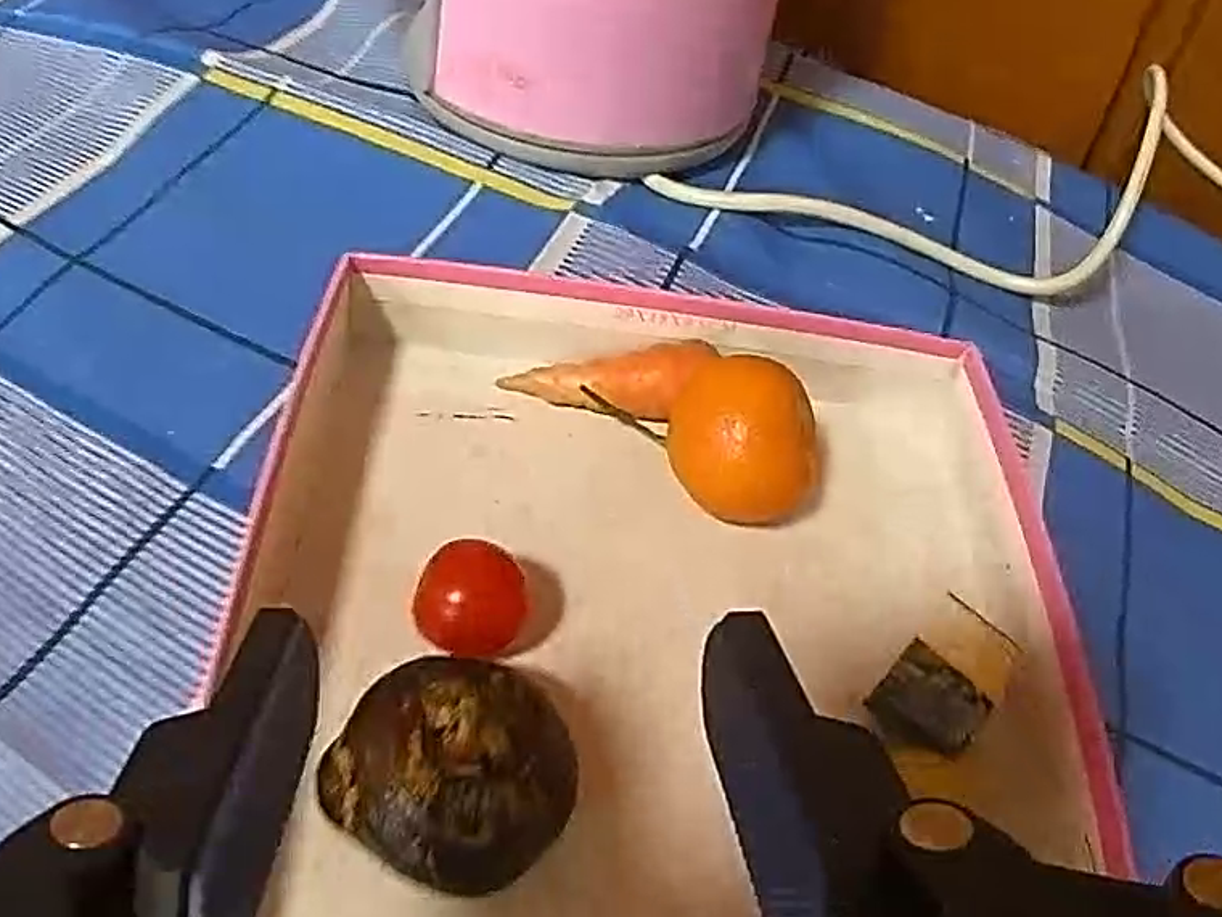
The span of the orange fruit at (740, 438) from edge to edge is 37 millimeters.
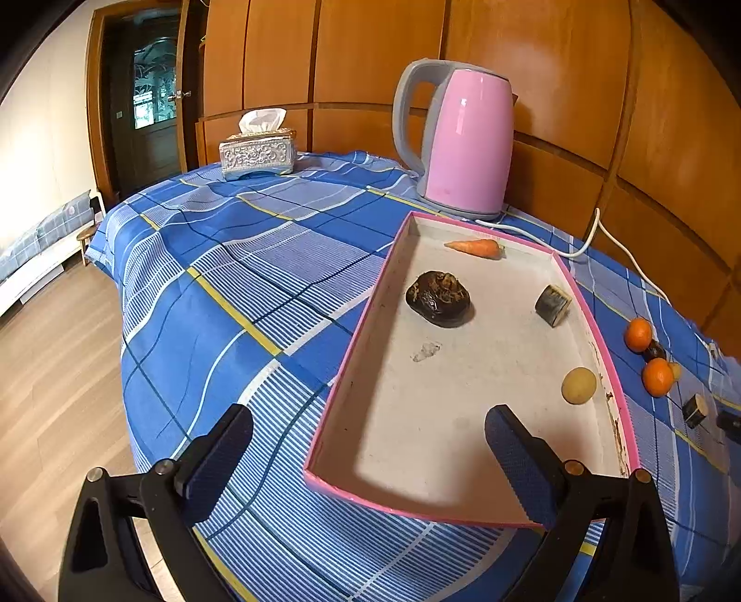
The span of the dark brown lumpy fruit at (436, 295) from edge to edge is 45 millimeters.
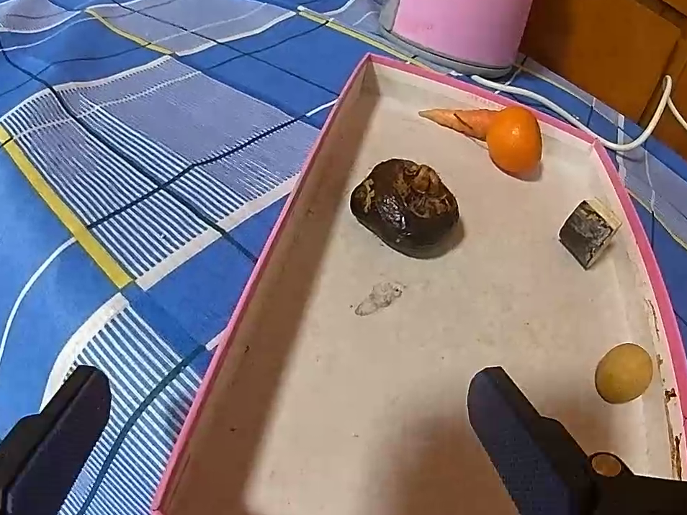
The span of the dark mottled fruit at (401, 201) from edge to edge is 44 millimeters.
